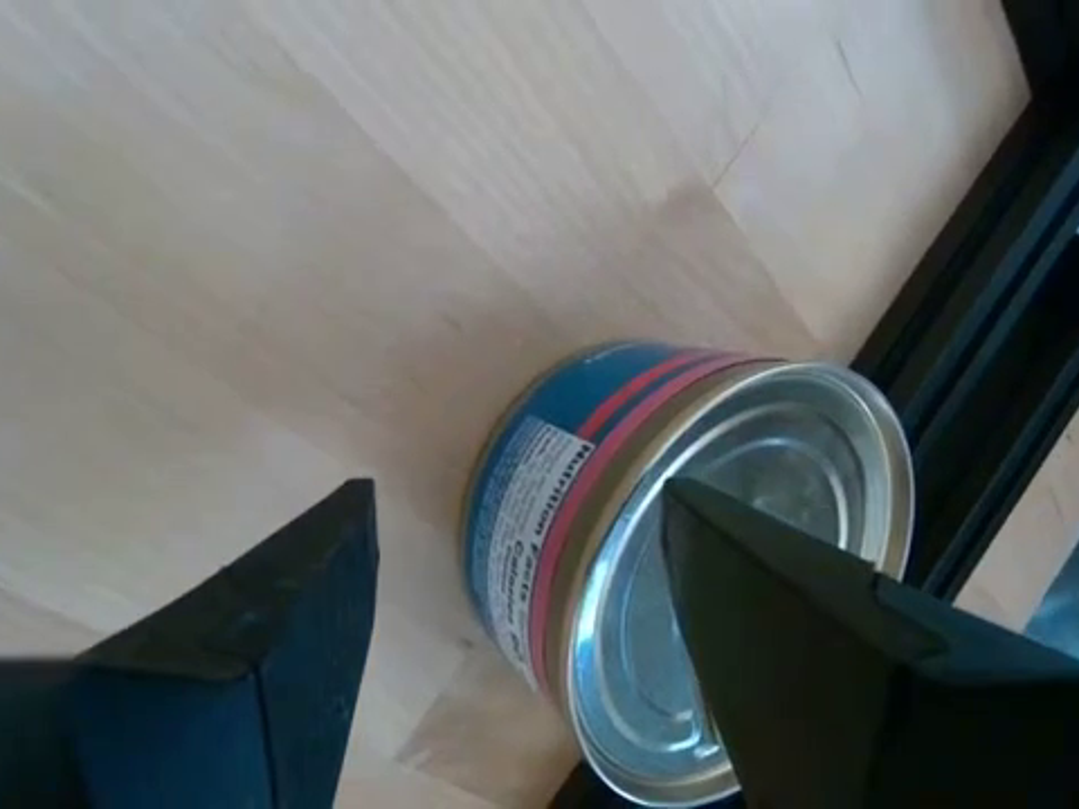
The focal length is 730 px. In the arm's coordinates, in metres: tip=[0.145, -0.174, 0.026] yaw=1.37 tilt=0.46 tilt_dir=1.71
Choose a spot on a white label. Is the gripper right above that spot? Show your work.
White label: pixel (554, 452)
Going straight down, the gripper lands at: (414, 455)
Offset right in the picture ≈ 0.020 m
Offset up in the picture ≈ 0.003 m
Picture right, in the arm's axes = (cos(yaw), sin(yaw)) = (cos(1.37), sin(1.37)) = (0.199, 0.980)
Picture up, in the arm's axes = (-sin(yaw), cos(yaw)) = (-0.980, 0.199)
Move = offset right × picture right + offset up × picture up = 0.020 × (0.199, 0.980) + 0.003 × (-0.980, 0.199) = (0.001, 0.020) m
New position = tip + move = (0.145, -0.174) + (0.001, 0.020) = (0.146, -0.154) m
Distance to move = √(0.001² + 0.020²) = 0.02002 m
Lined up (within 0.02 m)? 0.02002 ≥ 0.02, so no
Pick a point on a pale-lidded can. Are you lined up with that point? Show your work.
Pale-lidded can: pixel (644, 414)
Going straight down, the gripper lands at: (414, 455)
Offset right in the picture ≈ 0.030 m
Offset up in the picture ≈ 0.012 m
Picture right, in the arm's axes = (cos(yaw), sin(yaw)) = (cos(1.37), sin(1.37)) = (0.199, 0.980)
Picture up, in the arm's axes = (-sin(yaw), cos(yaw)) = (-0.980, 0.199)
Move = offset right × picture right + offset up × picture up = 0.030 × (0.199, 0.980) + 0.012 × (-0.980, 0.199) = (-0.006, 0.032) m
New position = tip + move = (0.145, -0.174) + (-0.006, 0.032) = (0.139, -0.142) m
Distance to move = √((-0.006)² + 0.032²) = 0.033 m
Lined up (within 0.02 m)? 0.033 ≥ 0.02, so no
